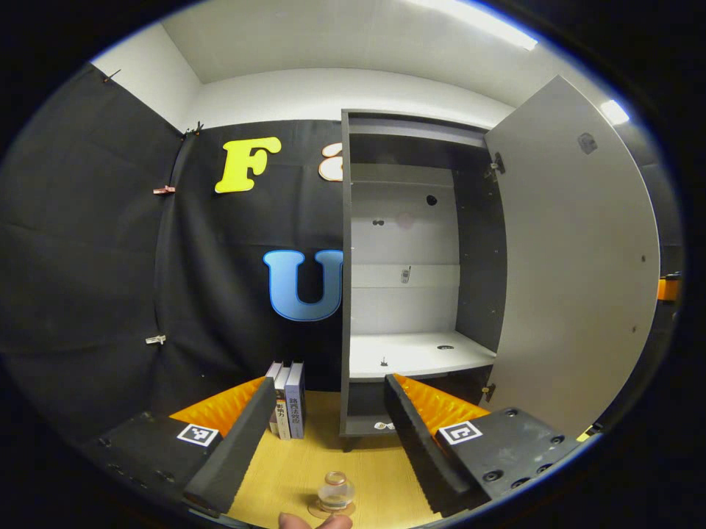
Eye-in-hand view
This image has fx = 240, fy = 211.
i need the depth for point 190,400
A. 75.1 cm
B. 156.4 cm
A. 75.1 cm
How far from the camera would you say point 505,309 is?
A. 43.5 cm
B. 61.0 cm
A. 43.5 cm
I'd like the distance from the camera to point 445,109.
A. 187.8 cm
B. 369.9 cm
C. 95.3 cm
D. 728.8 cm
C. 95.3 cm
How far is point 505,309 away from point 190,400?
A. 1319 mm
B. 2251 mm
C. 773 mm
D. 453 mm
A. 1319 mm
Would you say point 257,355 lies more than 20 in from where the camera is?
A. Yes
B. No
A. Yes
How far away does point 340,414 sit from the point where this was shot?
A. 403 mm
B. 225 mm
A. 403 mm
